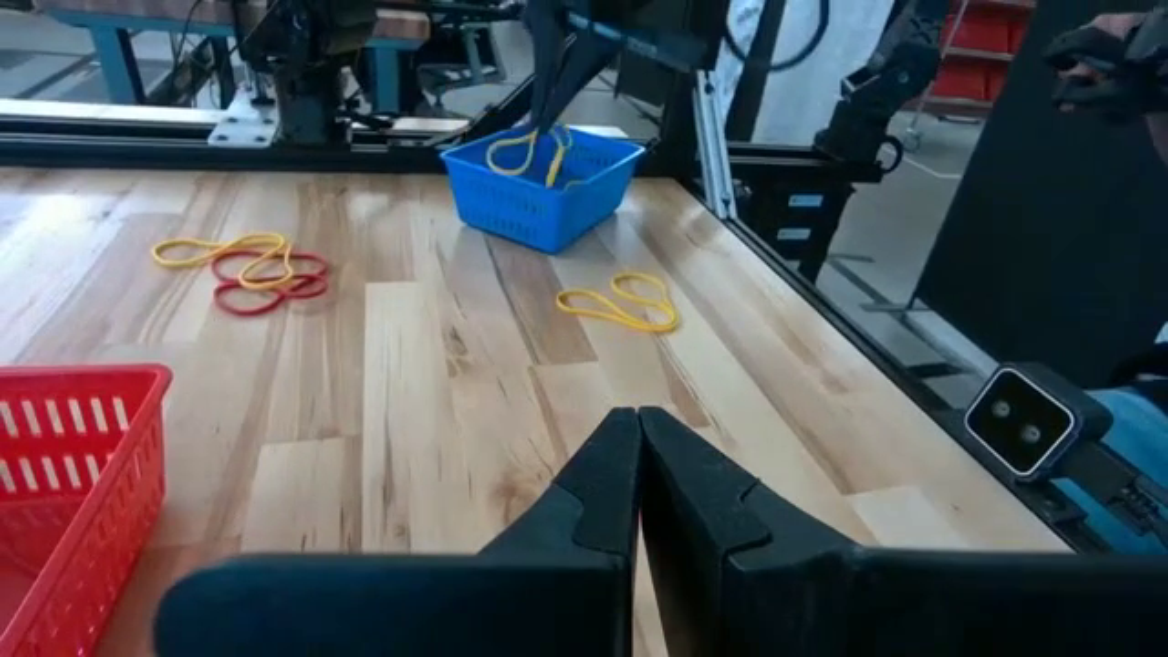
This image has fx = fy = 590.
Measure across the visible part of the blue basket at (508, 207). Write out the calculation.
Actual size ≈ 15.2 cm
Opposite edges: (445, 165), (618, 204)
Size in the image = sqrt((618 - 445)^2 + (204 - 165)^2) = 177 px
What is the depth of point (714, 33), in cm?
56.4
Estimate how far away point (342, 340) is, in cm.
33.9
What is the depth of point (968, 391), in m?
1.861
